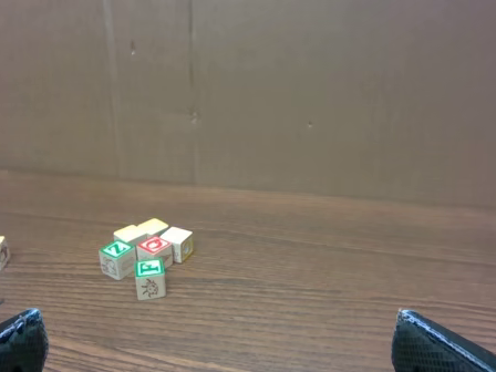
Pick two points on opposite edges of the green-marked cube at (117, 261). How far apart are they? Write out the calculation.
Actual size ≈ 4.3 cm
Opposite edges: (117, 241), (117, 279)
Size in the image = 279 - 241 = 38 px
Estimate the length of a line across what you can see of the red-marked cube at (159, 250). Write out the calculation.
Actual size ≈ 4.0 cm
Opposite edges: (139, 245), (172, 254)
Size in the image = sqrt((172 - 139)^2 + (254 - 245)^2) = 34 px
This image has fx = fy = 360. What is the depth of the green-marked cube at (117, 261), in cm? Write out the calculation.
Depth = focal length * actual size / size in the image = 360 * 4.3 / 38 = 40.7 cm
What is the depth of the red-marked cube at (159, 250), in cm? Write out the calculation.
Depth = focal length * actual size / size in the image = 360 * 4.0 / 34 = 42.4 cm
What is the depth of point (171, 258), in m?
0.433
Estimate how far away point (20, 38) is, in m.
0.621
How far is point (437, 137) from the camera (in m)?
0.542
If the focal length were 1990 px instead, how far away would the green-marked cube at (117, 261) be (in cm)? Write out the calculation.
Depth = focal length * actual size / size in the image = 1990 * 4.3 / 38 = 225.2 cm
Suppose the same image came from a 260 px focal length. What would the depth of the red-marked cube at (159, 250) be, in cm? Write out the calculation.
Depth = focal length * actual size / size in the image = 260 * 4.0 / 34 = 30.6 cm
